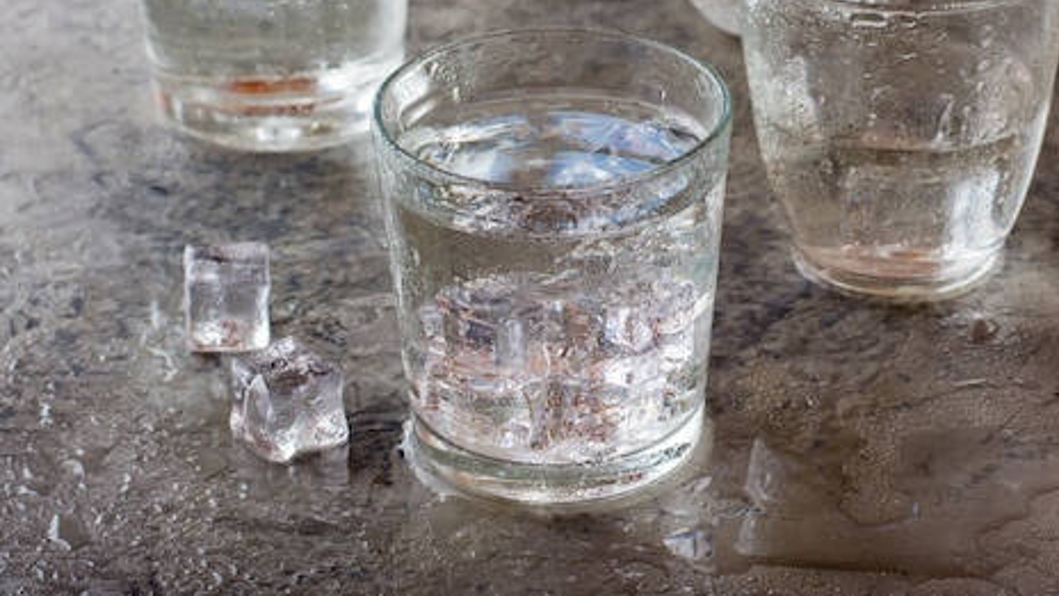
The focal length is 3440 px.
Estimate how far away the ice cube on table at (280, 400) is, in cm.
82.5
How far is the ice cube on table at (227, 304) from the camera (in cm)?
86.7
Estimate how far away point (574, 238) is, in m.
0.800
